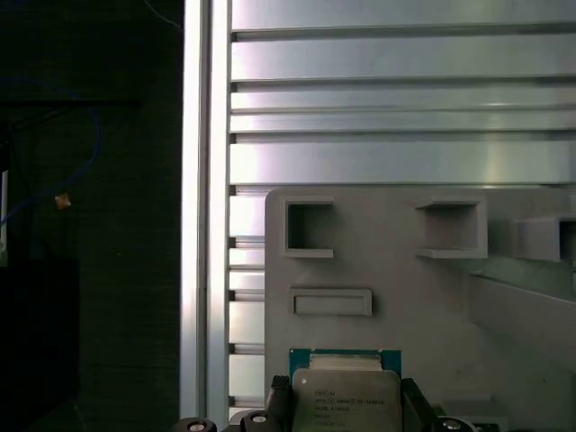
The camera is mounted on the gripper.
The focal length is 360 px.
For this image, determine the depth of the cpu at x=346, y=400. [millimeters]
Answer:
The camera is 119 mm from the cpu at x=346, y=400.
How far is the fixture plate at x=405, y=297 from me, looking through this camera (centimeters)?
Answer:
Its depth is about 25.3 cm.
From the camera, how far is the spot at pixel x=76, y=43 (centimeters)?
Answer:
Close to 116.1 cm.
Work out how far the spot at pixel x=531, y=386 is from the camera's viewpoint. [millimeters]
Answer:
246 mm or so.
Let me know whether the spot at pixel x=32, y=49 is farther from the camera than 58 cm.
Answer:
yes
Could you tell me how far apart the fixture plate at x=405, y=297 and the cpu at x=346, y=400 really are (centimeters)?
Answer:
14.8 cm
